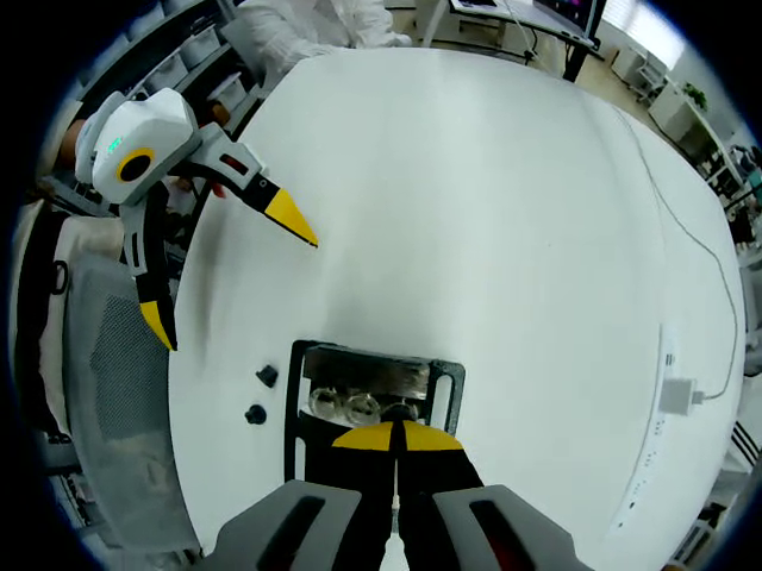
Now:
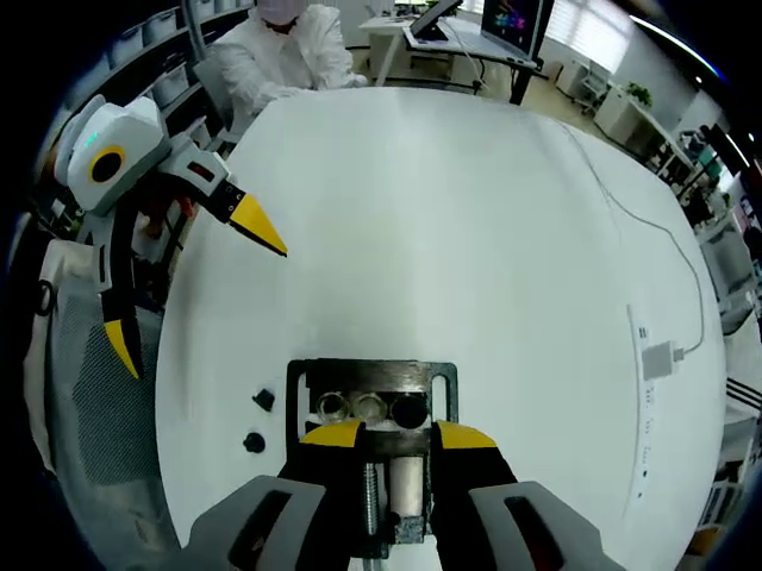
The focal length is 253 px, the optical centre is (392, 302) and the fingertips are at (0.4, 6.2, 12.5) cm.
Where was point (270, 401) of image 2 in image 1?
[273, 377]
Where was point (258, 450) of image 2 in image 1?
[260, 422]
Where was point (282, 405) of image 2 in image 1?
[285, 381]
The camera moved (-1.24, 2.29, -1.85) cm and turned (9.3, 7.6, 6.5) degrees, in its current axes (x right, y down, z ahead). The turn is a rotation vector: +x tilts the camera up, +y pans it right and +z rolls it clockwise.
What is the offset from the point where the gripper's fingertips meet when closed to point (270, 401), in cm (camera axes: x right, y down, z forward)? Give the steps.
Match in image 1: (273, 377)
Lens distortion: large, but it mostly cancels out here
Corrected for the turn = (273, 377) rotated by (-9.3, -7.6, -6.5) degrees = (232, 450)
Shift in y = 450 - 401 = 49 px
Pixels from centre = 450 - 302 = 148 px
Depth = (focal length * move down - pixels from centre * move ahead) / shift = (253 * 2.29 - 148 * (-1.85)) / 49 = (579.37 - (-273.8)) / 49 = 853.17 / 49 = 17.4 cm
Right of the camera: about -9.8 cm
Down from the camera: about 7.9 cm
From the fingertips = (right, down, depth) - fingertips = (-9.8, 7.9, 17.4) - (0.4, 6.2, 12.5) = (-10.2, 1.7, 4.9) cm
Would the fingertips close on that exact spot? no
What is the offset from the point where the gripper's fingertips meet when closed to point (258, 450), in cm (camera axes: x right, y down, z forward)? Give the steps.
Match in image 1: (260, 422)
Lens distortion: large, but it mostly cancels out here
Corrected for the turn = (260, 422) rotated by (-9.3, -7.6, -6.5) degrees = (216, 511)
Shift in y = 511 - 450 = 61 px
Pixels from centre = 511 - 302 = 209 px
Depth = (focal length * move down - pixels from centre * move ahead) / shift = (253 * 2.29 - 209 * (-1.85)) / 61 = (579.37 - (-386.65)) / 61 = 966.02 / 61 = 15.8 cm
Right of the camera: about -10.9 cm
Down from the camera: about 12.0 cm
From the fingertips = (right, down, depth) - fingertips = (-10.9, 12.0, 15.8) - (0.4, 6.2, 12.5) = (-11.3, 5.8, 3.3) cm
Would the fingertips close on that exact spot? no
